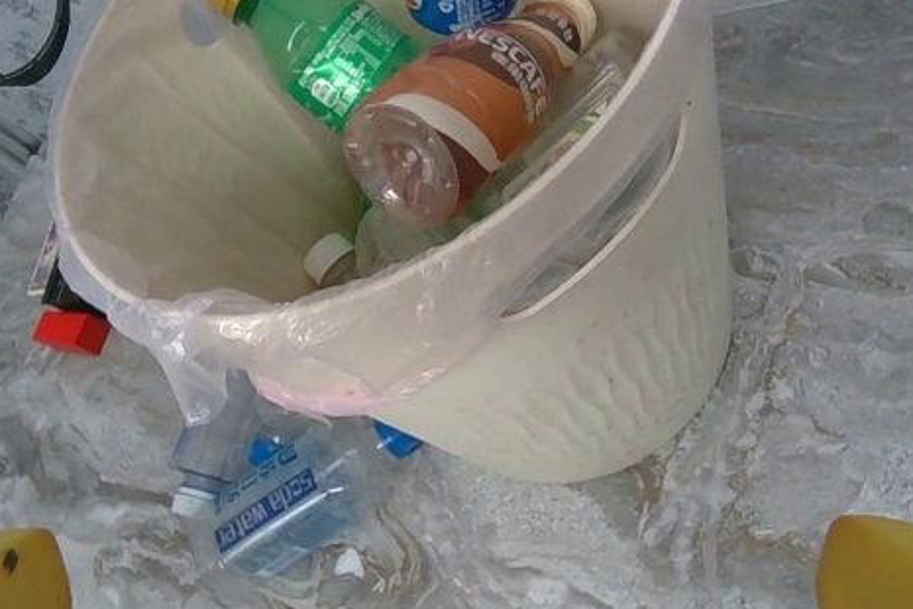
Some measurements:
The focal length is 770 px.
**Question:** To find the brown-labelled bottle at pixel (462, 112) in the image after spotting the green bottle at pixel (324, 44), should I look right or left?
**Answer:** Right

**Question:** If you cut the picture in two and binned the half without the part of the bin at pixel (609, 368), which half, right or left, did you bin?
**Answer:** Left

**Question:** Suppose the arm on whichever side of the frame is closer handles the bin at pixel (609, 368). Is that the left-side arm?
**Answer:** No

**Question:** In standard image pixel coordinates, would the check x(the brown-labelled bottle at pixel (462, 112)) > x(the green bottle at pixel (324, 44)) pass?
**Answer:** Yes

